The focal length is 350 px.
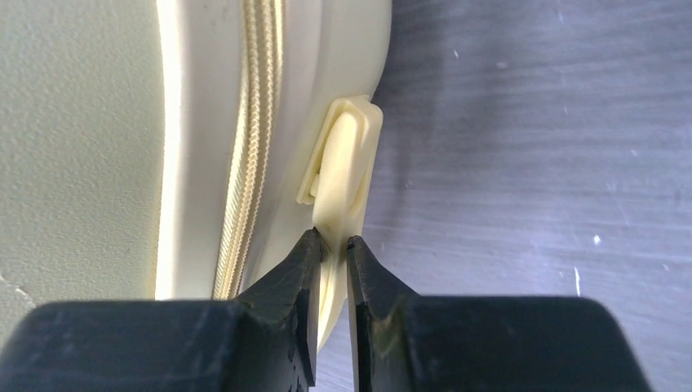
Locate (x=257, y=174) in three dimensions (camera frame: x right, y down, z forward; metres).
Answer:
(-0.028, -0.009, 0.116)

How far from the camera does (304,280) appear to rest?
0.09m

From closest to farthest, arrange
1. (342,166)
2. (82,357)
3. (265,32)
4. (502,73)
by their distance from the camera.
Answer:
(82,357) → (265,32) → (342,166) → (502,73)

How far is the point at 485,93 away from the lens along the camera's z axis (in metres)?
0.17

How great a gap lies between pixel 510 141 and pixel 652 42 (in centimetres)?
6.0

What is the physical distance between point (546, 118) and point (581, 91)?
0.02 metres

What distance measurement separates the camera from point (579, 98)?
147mm

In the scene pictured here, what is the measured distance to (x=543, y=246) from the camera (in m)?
0.17

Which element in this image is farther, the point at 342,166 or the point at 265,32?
the point at 342,166

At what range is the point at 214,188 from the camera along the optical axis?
0.353 ft

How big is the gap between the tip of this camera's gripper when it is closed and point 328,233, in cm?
1.3

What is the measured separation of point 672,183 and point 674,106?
30mm

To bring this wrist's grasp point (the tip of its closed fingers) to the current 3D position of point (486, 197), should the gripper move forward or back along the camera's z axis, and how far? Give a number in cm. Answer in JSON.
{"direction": "forward", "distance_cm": 3.2}

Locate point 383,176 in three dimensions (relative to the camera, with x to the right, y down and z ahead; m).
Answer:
(0.025, -0.014, 0.210)

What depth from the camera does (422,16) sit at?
0.555 feet

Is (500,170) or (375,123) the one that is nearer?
(375,123)

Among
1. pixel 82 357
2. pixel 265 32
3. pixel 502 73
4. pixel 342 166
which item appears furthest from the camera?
pixel 502 73

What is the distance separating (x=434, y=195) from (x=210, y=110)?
133mm

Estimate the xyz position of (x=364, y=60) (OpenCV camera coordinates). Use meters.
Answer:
(0.009, -0.056, 0.141)

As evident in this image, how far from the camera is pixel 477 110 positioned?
170mm

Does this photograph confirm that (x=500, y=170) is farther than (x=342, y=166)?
Yes

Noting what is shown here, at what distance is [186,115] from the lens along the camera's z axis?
0.10 meters

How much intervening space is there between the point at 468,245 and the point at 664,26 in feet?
0.40

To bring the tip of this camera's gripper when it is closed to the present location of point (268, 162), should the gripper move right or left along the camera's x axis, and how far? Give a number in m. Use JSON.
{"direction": "left", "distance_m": 0.022}

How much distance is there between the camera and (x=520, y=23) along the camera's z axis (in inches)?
5.88

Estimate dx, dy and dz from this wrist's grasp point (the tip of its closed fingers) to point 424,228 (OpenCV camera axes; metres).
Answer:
(0.052, -0.002, 0.057)

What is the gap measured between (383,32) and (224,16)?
7.6 cm
